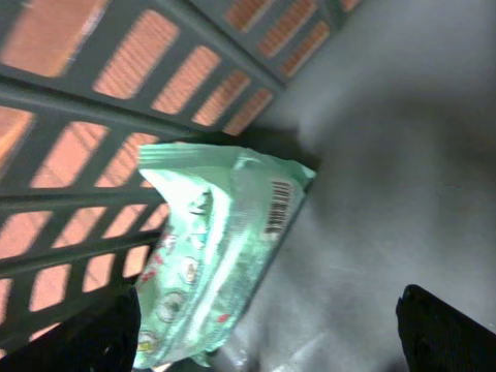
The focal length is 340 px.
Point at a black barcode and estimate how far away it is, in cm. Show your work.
Pixel: (282, 189)
Endpoints: (275, 233), (283, 182)
Apparent size = sqrt((283 - 275)**2 + (233 - 182)**2) = 52 px
Physical size ~ 2.3 cm
Distance from the camera = focal length * physical size / apparent size = 340 * 2.3 / 52 = 15.0 cm
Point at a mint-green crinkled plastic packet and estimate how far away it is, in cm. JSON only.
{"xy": [229, 189], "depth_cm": 12.8}
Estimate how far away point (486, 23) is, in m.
0.14
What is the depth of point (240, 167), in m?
0.14
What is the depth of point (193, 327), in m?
0.15
